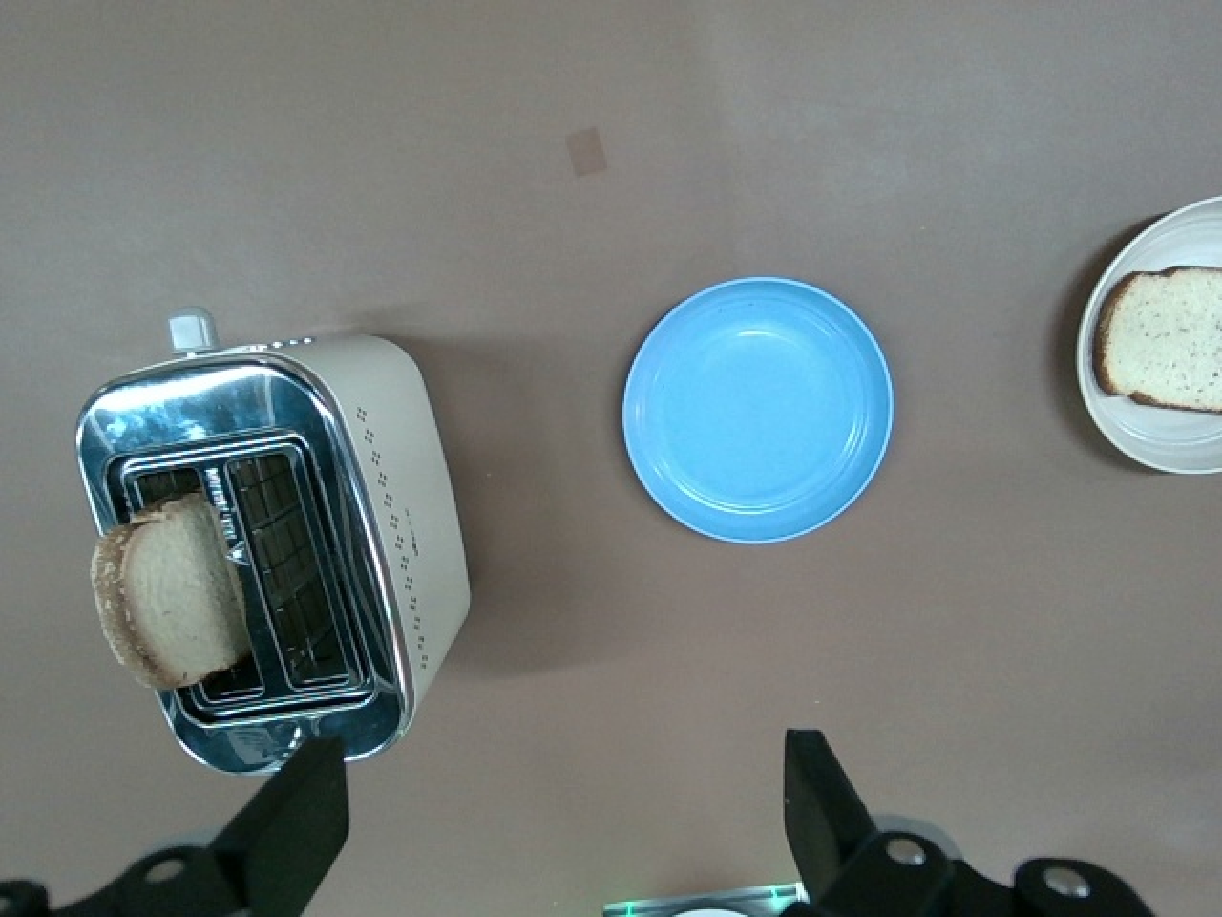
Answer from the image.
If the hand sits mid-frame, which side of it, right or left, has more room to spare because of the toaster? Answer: right
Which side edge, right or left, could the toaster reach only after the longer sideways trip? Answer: right
